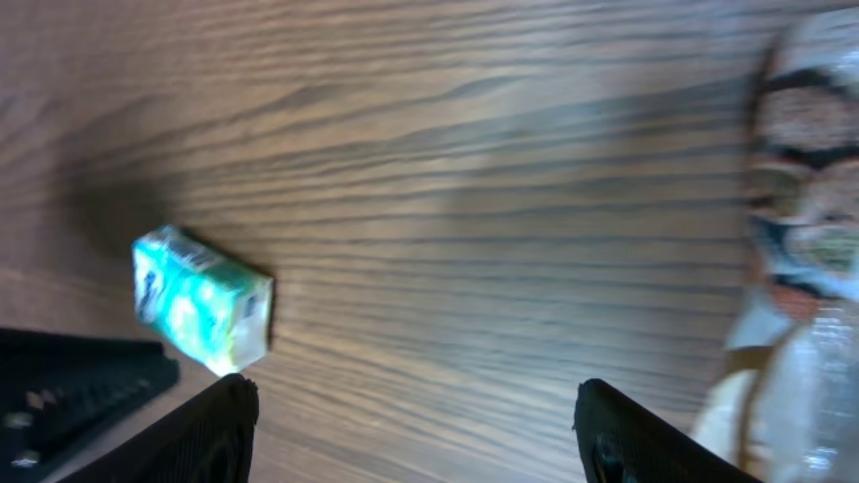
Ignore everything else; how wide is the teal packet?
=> I'd put it at 51 millimeters.
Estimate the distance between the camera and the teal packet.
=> Approximately 205 millimeters.
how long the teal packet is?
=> Around 77 millimeters, longest side.
